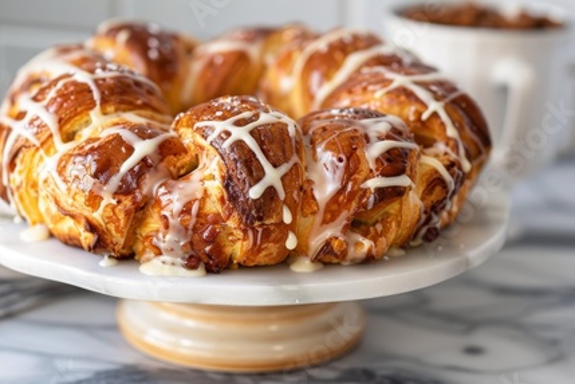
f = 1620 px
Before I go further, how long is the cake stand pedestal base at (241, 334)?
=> Around 13.2 centimeters.
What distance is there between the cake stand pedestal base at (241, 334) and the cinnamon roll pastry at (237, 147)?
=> Around 12.1 centimeters.
